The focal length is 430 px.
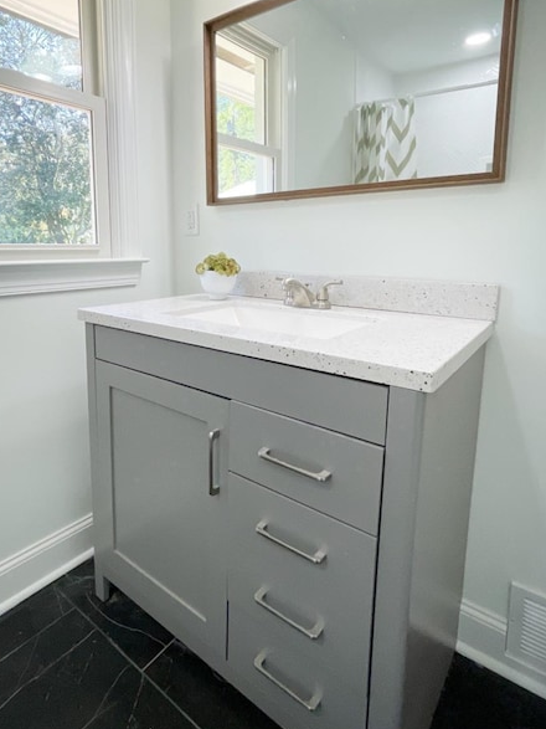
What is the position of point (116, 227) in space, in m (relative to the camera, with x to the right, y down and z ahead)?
(-0.58, -0.50, 1.47)

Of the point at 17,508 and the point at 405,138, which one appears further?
the point at 17,508

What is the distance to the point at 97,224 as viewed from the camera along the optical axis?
1.44 metres

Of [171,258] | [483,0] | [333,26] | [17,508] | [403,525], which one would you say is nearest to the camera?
[403,525]

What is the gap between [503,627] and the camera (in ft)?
4.29

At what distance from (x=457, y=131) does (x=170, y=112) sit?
1077mm

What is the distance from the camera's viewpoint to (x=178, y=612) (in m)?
1.16

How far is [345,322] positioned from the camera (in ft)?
3.95

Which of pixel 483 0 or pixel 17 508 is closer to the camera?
pixel 483 0

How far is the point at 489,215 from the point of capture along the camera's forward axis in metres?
1.08

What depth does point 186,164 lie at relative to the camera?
156cm

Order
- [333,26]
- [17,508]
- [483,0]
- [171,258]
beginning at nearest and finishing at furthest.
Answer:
[483,0]
[333,26]
[17,508]
[171,258]

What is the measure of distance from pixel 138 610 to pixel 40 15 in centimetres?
188

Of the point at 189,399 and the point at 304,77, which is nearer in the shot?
the point at 189,399

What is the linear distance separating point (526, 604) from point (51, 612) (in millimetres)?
1321

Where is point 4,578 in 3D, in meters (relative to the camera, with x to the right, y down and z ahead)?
(-0.83, 0.64, 1.35)

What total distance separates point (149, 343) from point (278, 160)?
767 mm

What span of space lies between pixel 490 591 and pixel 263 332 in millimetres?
972

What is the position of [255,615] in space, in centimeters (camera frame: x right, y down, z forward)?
(-5, 51, 99)

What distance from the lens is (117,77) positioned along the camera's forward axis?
52.0 inches

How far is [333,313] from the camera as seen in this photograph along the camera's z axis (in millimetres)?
1262

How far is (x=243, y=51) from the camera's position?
1.31 metres

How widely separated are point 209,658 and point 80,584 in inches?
24.0
